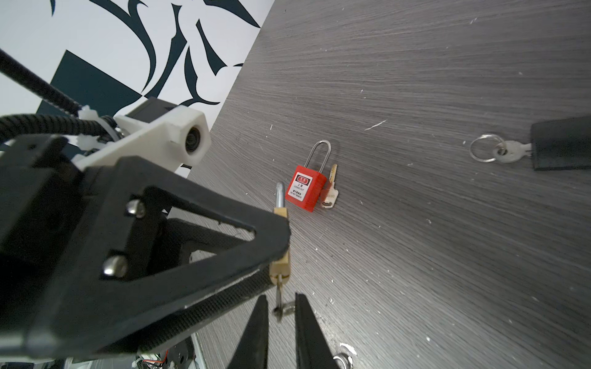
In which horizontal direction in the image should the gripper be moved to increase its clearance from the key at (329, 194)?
left
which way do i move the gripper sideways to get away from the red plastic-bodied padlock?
left
